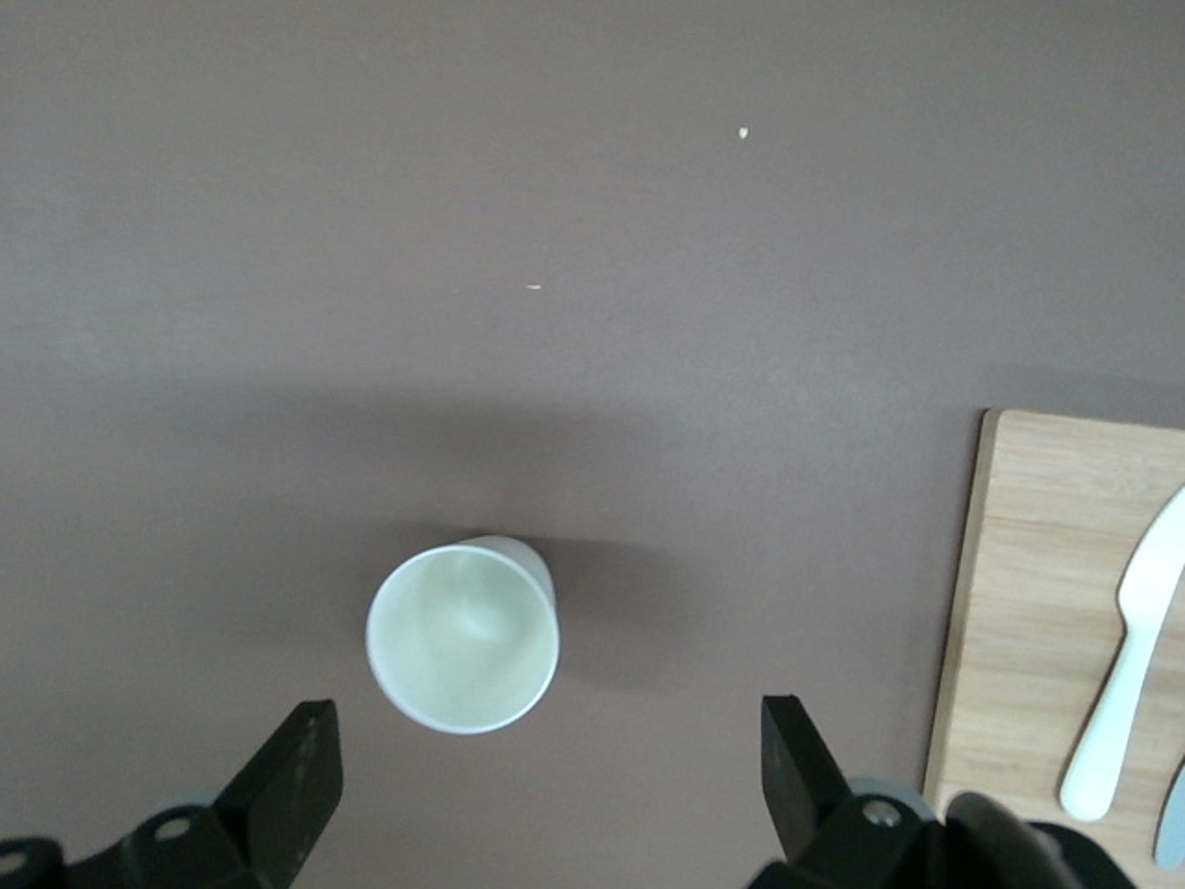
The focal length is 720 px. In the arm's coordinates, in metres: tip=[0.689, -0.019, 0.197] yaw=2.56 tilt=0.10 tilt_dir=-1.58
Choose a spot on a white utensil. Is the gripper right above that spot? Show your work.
White utensil: at (1124, 671)
Going straight down, the gripper lands at: (592, 552)
Gap right in the picture: about 0.251 m
Gap up in the picture: about -0.055 m
Picture right, in the arm's axes = (cos(yaw), sin(yaw)) = (cos(2.56), sin(2.56)) = (-0.836, 0.549)
Picture up, in the arm's axes = (-sin(yaw), cos(yaw)) = (-0.549, -0.836)
Move = gap right * picture right + gap up * picture up = 0.251 * (-0.836, 0.549) + (-0.055) * (-0.549, -0.836) = (-0.180, 0.184) m
Target = tip + move = (0.689, -0.019) + (-0.180, 0.184) = (0.509, 0.165) m
Length of the move = sqrt((-0.180)^2 + 0.184^2) = 0.257 m
Lined up (within 0.02 m)? 0.257 >= 0.02, so no
